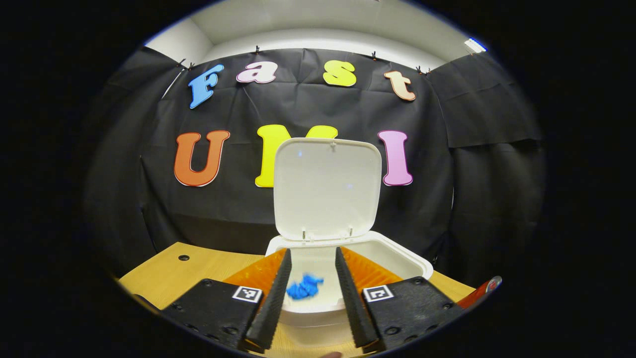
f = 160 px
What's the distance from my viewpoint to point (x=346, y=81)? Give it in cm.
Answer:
66.8
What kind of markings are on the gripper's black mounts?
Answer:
They have square black-and-white fiducial-style markers on them.
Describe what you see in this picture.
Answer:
A two-fingered gripper faces an open white container with a small blue item in it, in front of a black curtain with colorful letters spelling "Fast UMI".
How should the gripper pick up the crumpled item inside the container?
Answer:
Reach in between the container's sides with the jaws open, then close them gently around the item.
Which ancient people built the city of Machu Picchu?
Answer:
The Inca built Machu Picchu in the 15th century.
